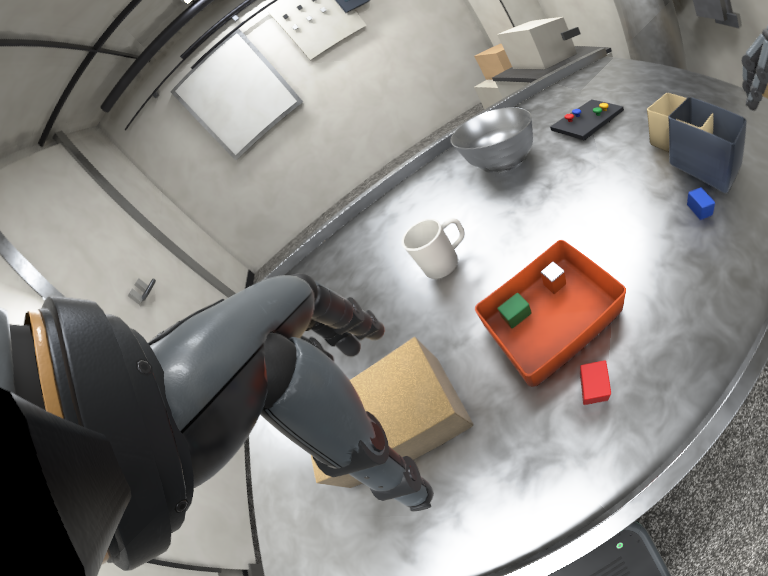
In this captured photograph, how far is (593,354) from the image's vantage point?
12.17 inches

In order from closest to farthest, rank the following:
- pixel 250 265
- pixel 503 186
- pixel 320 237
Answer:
pixel 503 186
pixel 320 237
pixel 250 265

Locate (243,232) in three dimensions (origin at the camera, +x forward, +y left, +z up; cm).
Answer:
(337.1, 179.2, 70.8)

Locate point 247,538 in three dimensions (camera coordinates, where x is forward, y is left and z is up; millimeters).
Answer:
(1176, 840, -1541)

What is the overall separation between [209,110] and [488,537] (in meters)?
3.635

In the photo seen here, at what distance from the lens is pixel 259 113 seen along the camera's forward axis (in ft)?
8.347

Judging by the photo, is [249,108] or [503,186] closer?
[503,186]

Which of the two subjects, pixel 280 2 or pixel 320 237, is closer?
pixel 320 237

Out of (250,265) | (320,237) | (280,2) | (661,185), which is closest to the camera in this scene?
(661,185)

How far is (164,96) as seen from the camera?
2.077 m

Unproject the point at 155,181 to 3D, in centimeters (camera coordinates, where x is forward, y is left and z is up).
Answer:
(258.5, 275.7, 128.5)

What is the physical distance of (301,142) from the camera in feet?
9.747

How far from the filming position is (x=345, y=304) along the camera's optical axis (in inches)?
6.41

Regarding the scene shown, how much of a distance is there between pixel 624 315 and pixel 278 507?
66.4 centimetres

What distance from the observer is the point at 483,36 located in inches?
103.38

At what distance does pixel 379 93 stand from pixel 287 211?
1.827 m

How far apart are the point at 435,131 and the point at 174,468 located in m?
3.899

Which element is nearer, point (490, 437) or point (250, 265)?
point (490, 437)

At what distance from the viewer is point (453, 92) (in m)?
3.052

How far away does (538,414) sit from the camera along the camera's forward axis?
0.311 m

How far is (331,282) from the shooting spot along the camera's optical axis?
2.498 ft

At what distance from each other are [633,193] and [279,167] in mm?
3399

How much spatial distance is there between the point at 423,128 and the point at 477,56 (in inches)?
50.71
